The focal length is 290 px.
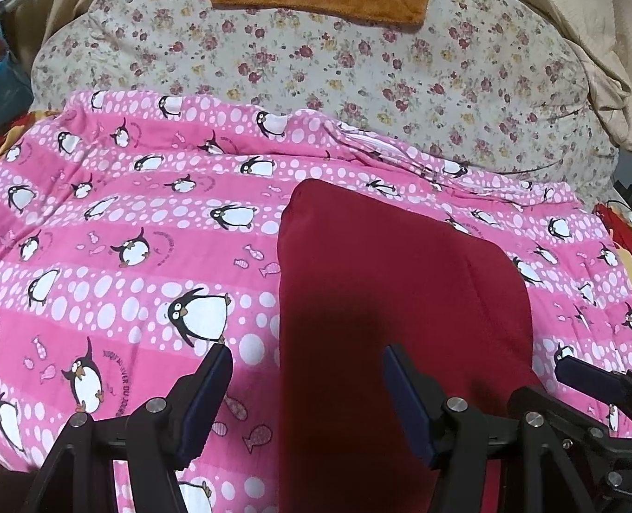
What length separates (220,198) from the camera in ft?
1.123

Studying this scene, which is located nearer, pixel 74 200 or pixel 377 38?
pixel 74 200

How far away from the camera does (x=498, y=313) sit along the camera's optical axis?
172 millimetres

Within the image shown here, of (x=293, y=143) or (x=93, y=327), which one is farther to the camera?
(x=293, y=143)

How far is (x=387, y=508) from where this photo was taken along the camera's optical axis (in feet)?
0.343

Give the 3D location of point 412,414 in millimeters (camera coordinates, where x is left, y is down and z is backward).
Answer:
(-32, 52, -80)

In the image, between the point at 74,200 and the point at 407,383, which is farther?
the point at 74,200

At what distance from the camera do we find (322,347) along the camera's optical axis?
15.4 centimetres

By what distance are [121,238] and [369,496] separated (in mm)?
325

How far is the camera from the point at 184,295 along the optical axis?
0.221 meters

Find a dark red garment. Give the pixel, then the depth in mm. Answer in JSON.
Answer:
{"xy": [400, 315], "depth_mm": 169}

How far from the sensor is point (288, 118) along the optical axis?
0.404 m

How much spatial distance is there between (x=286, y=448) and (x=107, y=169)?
0.495 metres

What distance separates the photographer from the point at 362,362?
0.504ft

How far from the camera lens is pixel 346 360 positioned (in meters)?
0.153

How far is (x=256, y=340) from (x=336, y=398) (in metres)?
0.085

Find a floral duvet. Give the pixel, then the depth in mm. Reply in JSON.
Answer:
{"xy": [400, 70], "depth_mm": 445}

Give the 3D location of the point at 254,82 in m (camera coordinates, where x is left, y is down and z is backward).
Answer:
(0.104, -0.306, -0.424)

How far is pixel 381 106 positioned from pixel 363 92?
0.040 m

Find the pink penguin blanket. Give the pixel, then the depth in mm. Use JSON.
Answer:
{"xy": [99, 251], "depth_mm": 242}
